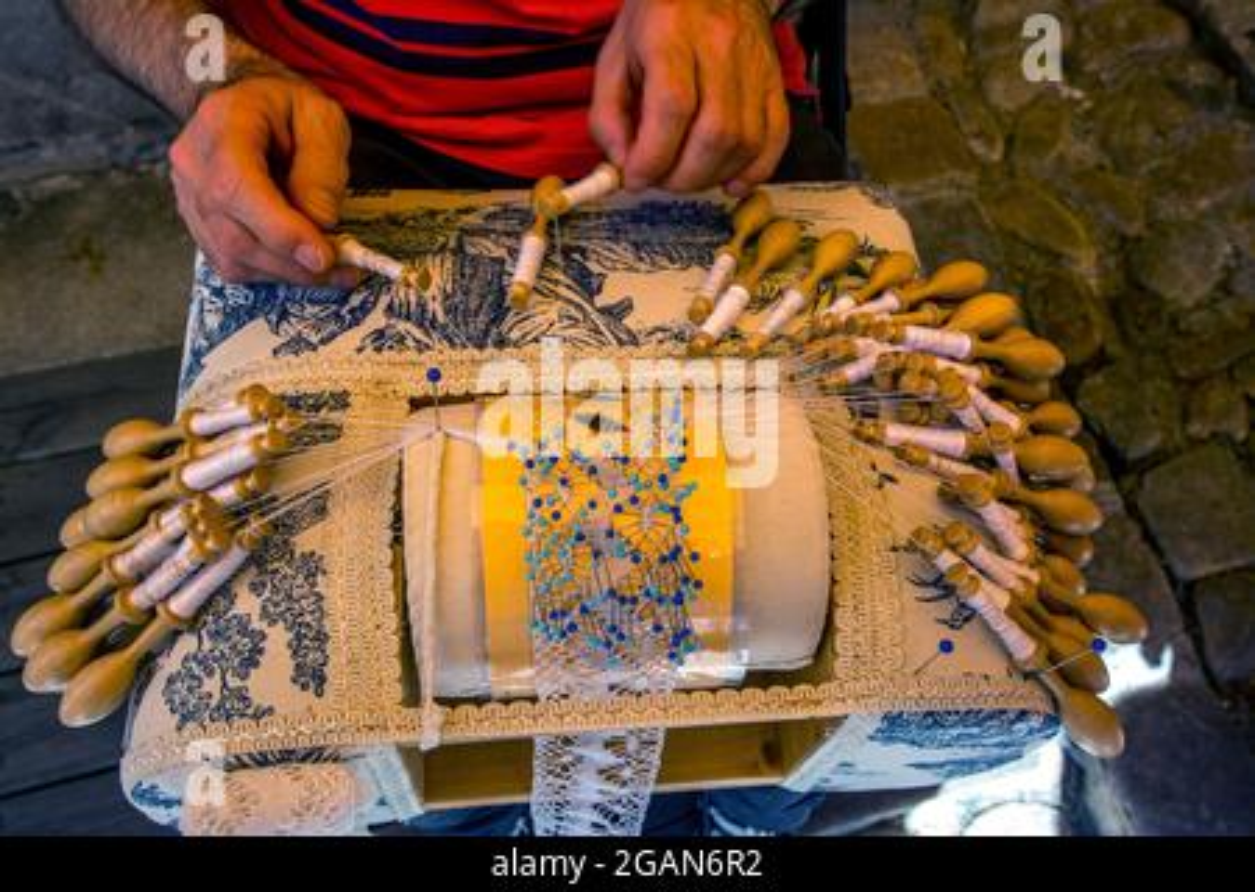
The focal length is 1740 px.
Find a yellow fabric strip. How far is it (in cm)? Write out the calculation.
Pixel: (514, 558)
Endpoints: (486, 581), (734, 531)
Size in pixels = sqrt((734 - 486)^2 + (581 - 531)^2) = 253 px
Actual size ≈ 9.4 cm
Depth = focal length * actual size / size in pixels = 1740 * 9.4 / 253 = 64.6 cm
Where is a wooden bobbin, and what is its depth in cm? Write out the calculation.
Pixel: (151, 636)
Endpoints: (62, 723), (263, 528)
Size in pixels = sqrt((263 - 62)^2 + (723 - 528)^2) = 280 px
Actual size ≈ 10.7 cm
Depth = focal length * actual size / size in pixels = 1740 * 10.7 / 280 = 66.5 cm
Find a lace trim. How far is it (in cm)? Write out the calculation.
Pixel: (475, 723)
Endpoints: (132, 748), (1044, 698)
Size in pixels = sqrt((1044 - 132)^2 + (748 - 698)^2) = 913 px
Actual size ≈ 35.4 cm
Depth = focal length * actual size / size in pixels = 1740 * 35.4 / 913 = 67.5 cm
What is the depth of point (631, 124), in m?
0.690
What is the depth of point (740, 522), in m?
0.651
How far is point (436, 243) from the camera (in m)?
0.715
